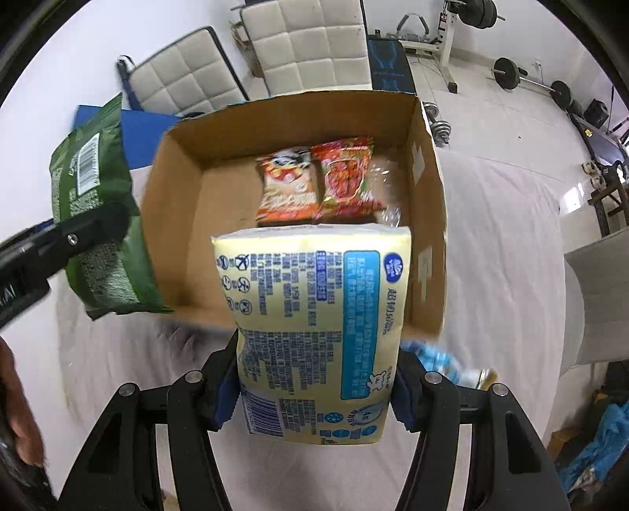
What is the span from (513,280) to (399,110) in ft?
0.875

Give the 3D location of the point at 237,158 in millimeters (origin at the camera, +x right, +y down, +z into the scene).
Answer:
(-124, -181, 360)

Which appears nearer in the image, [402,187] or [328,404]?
[328,404]

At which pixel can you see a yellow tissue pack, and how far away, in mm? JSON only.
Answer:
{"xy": [315, 326], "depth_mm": 70}

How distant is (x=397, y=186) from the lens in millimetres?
291

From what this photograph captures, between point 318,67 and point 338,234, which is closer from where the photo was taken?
point 338,234

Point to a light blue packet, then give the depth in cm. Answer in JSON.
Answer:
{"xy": [444, 362], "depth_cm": 24.3}

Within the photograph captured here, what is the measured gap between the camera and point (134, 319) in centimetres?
33.2

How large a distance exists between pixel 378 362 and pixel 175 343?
0.342 meters

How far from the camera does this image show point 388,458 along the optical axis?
23.6 cm

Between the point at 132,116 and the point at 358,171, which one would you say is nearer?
the point at 358,171

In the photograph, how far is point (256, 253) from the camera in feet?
0.221

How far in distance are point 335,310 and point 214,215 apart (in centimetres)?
33.6

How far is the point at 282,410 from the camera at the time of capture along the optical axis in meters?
0.079

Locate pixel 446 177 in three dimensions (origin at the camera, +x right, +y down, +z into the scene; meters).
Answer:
(0.185, -0.125, 0.283)

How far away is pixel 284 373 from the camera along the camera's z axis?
74 mm

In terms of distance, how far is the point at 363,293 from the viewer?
0.068 m

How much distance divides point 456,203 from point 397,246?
28.2 cm

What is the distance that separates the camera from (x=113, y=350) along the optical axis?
1.095 ft
